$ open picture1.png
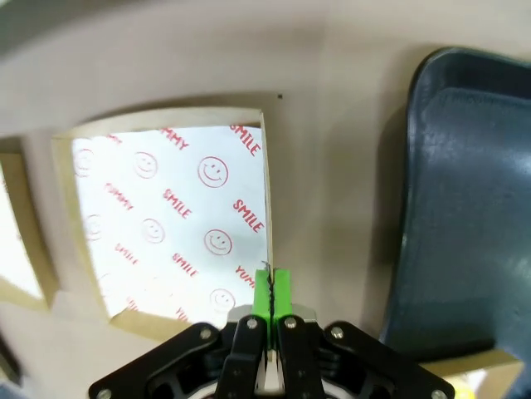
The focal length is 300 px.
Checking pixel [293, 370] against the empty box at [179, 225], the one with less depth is pixel [293, 370].
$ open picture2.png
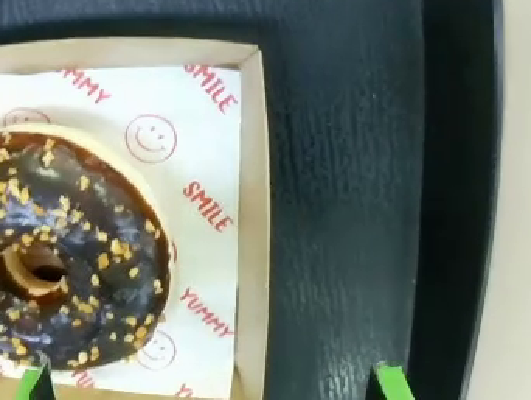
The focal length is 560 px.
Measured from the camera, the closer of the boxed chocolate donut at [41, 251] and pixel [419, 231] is the boxed chocolate donut at [41, 251].
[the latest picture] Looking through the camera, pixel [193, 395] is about 21 cm away.
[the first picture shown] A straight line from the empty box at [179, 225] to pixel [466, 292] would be 21 cm long.
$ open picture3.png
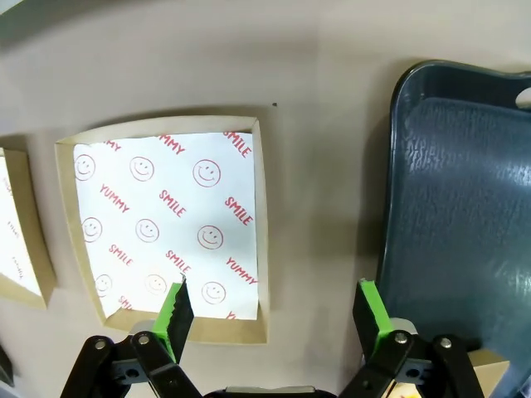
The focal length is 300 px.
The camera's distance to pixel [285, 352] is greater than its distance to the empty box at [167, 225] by 3 cm.
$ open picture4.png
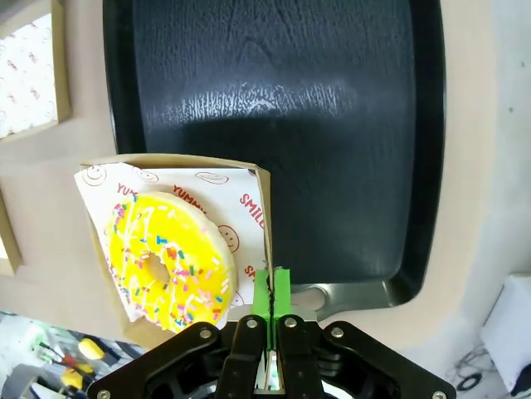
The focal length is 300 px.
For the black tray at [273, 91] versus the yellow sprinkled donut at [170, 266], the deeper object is the black tray.
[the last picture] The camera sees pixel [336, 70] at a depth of 23 cm.
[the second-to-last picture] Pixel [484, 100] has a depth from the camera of 15 cm.
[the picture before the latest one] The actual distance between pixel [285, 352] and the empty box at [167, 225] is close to 14 cm.
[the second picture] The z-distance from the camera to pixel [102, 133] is 17 cm.
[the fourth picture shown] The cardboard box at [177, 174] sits 15 cm from the camera.
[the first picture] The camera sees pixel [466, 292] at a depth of 18 cm.
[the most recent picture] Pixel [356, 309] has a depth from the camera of 30 cm.
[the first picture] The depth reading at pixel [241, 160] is 16 cm.
